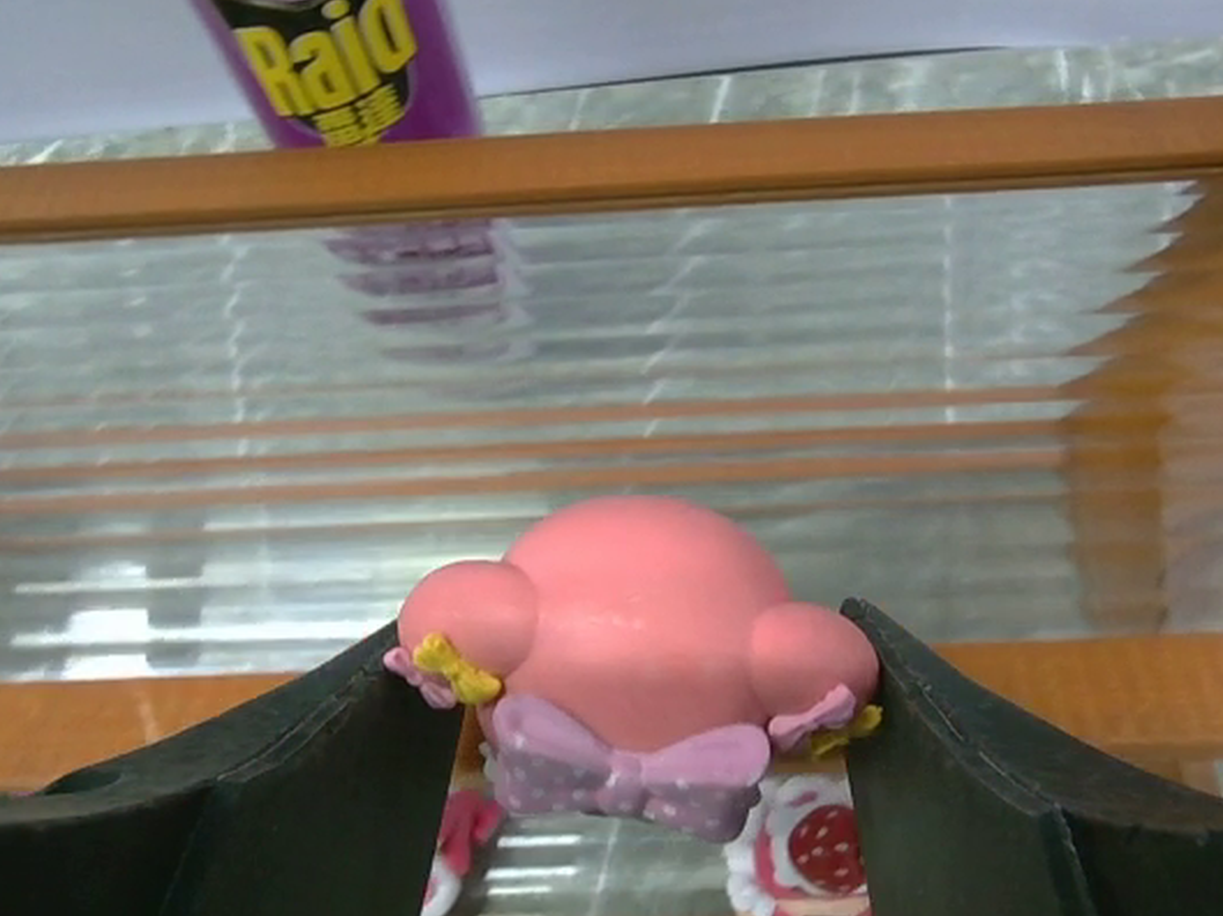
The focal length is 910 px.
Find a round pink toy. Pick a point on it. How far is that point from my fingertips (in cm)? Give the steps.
Where the fingertips would meet: at (649, 621), depth ~ 14.9 cm
Round pink toy: at (634, 653), depth ~ 9.8 cm
Forward = object depth - fingertip depth = 9.8 - 14.9 = -5.1 cm
Right of the fingertips ~ 0.0 cm
Down from the fingertips ~ -0.3 cm
Straight-line distance = sqrt(forward**2 + right**2 + down**2) = sqrt((-5.1)**2 + 0.0**2 + (-0.3)**2) = 5.1 cm
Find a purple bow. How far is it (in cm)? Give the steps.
Position in the image: (692, 785)
Edge pixels: (495, 752), (757, 786)
Span in pixels = sqrt((757 - 495)**2 + (786 - 752)**2) = 264 px
Physical span ~ 2.8 cm
Distance = focal length * physical span / span in pixels = 910 * 2.8 / 264 = 9.7 cm
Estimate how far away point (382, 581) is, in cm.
33.2
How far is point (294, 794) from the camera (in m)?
0.09
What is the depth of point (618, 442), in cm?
35.2
